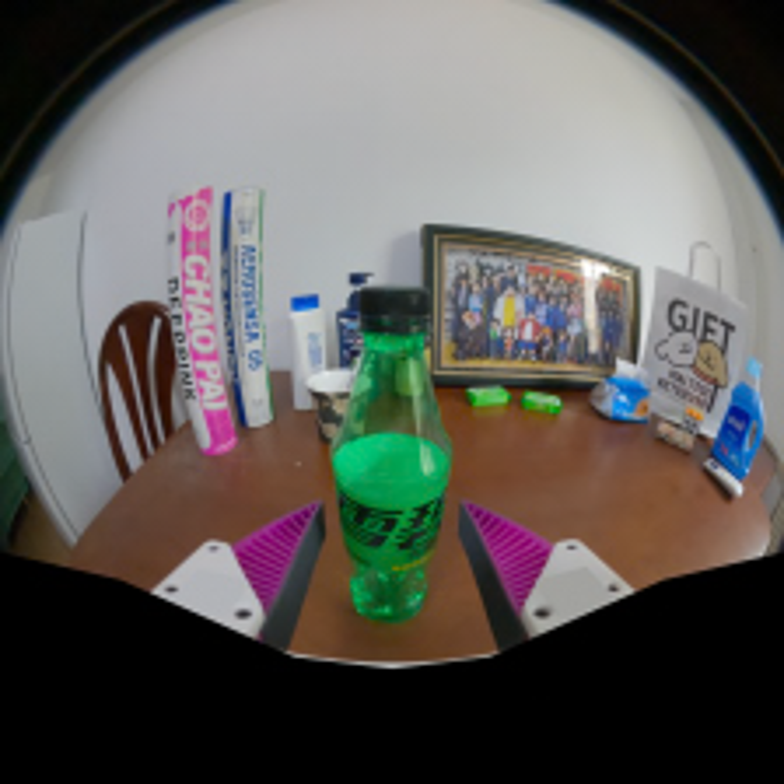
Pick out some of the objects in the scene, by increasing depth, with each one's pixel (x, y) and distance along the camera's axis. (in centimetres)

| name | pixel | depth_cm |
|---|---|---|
| green plastic bottle | [393, 449] | 13.6 |
| pink shuttlecock tube | [190, 215] | 27.4 |
| paper cup | [330, 390] | 47.8 |
| white bottle | [306, 316] | 49.5 |
| blue tissue pack | [617, 397] | 50.8 |
| blue bottle | [348, 334] | 54.3 |
| brown wooden chair | [138, 348] | 56.4 |
| small green packet | [533, 400] | 56.6 |
| small green packet | [491, 393] | 59.3 |
| framed group photo | [509, 309] | 63.4 |

